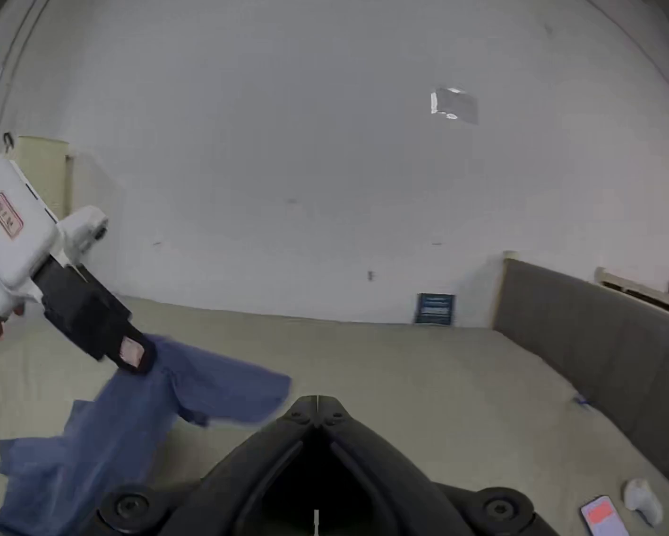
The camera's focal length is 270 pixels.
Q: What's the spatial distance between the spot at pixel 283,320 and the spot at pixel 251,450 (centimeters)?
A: 98.4 centimeters
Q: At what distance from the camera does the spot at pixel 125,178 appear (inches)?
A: 39.4 inches
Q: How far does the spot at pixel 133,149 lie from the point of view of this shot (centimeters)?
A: 97.6 centimeters
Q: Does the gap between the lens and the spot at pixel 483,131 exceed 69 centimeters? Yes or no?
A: yes
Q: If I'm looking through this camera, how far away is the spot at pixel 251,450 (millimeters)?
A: 65 millimeters
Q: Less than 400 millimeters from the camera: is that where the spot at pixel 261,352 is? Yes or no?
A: no
